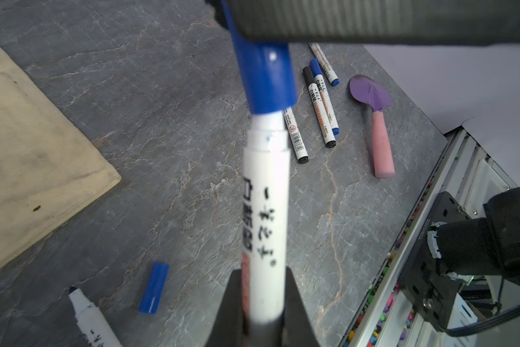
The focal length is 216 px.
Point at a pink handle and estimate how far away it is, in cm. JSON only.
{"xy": [376, 127], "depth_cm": 33.5}
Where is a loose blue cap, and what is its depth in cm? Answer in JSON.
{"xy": [154, 287], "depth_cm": 17.4}
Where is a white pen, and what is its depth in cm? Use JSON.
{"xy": [266, 203], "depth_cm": 5.5}
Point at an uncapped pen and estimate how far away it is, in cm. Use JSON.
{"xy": [91, 320], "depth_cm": 15.4}
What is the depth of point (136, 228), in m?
0.20
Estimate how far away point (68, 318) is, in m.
0.16
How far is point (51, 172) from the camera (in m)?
0.19
